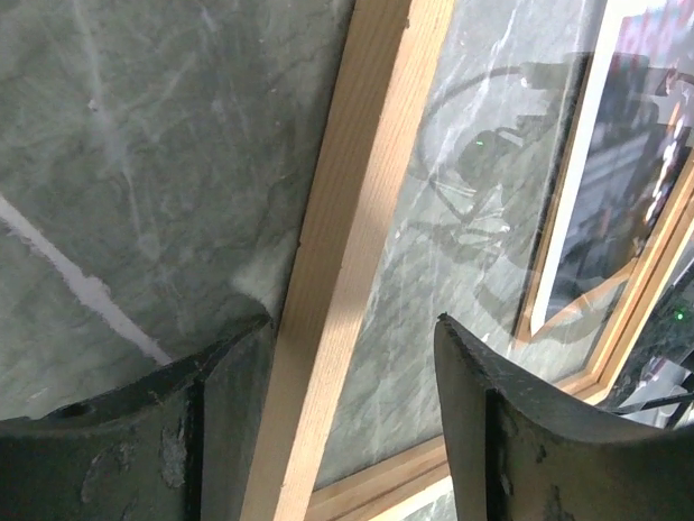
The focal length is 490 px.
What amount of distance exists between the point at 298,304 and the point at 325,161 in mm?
43

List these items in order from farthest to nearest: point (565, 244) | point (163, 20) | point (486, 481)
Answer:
point (565, 244) > point (163, 20) > point (486, 481)

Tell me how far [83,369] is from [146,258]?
32 millimetres

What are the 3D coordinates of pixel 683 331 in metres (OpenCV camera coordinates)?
(0.347, 0.073, 0.479)

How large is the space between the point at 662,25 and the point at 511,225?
0.410 ft

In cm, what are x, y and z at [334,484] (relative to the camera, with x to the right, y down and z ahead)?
(-0.5, 10.1, 21.8)

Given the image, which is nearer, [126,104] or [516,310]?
[126,104]

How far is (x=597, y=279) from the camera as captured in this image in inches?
12.52

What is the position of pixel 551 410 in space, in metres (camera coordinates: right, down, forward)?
(0.032, 0.024, 0.075)

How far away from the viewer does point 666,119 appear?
28.2cm

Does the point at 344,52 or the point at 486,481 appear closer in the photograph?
the point at 486,481

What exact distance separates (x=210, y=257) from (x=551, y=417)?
0.092 meters

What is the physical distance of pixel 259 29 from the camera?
11.3 cm

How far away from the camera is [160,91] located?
0.346ft

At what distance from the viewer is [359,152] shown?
12.4 cm

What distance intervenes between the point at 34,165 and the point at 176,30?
0.129 feet

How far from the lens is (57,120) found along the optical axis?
3.78 inches

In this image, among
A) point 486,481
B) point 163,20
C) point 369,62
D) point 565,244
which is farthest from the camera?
point 565,244

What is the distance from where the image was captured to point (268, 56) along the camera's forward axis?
4.61 inches

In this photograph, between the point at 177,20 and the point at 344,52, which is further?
the point at 344,52

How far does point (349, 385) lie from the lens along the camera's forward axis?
195mm

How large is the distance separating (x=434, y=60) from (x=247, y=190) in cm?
5.8

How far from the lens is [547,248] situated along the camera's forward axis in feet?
0.816
